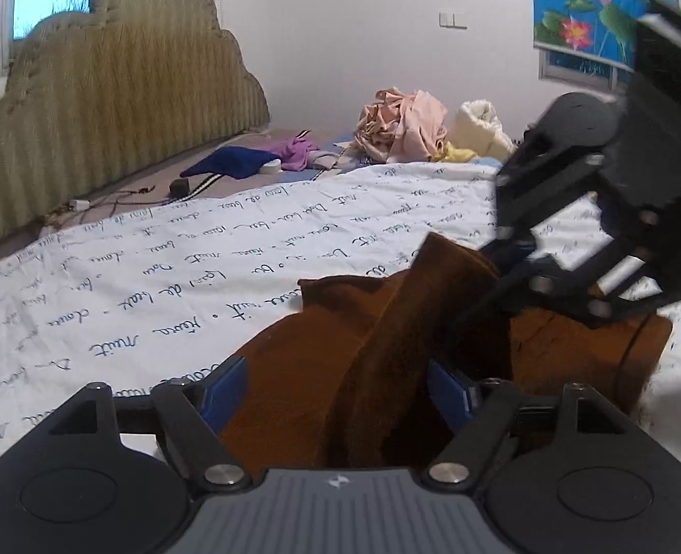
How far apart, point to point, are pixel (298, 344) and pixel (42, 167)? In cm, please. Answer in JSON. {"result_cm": 87.7}
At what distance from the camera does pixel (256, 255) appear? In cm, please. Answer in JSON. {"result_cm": 46.3}
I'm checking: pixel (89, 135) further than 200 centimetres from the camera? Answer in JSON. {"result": false}
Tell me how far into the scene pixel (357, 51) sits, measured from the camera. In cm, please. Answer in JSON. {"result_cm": 201.1}
